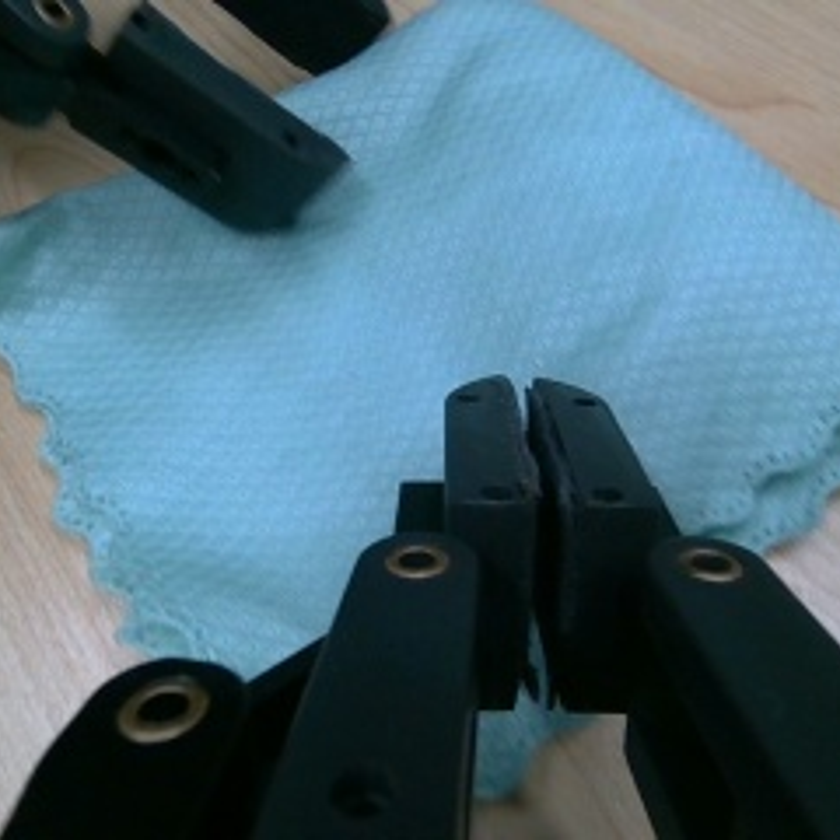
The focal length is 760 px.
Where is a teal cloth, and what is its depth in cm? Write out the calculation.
Position in the image: (554, 236)
Edges: (72, 527), (794, 186)
Apparent span = √((794 - 72)² + (527 - 186)²) = 798 px
True span ≈ 13.2 cm
Distance = focal length × true span / apparent span = 760 × 13.2 / 798 = 12.6 cm
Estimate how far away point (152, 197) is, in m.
0.144
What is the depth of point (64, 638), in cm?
11.1
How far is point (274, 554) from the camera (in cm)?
10.4
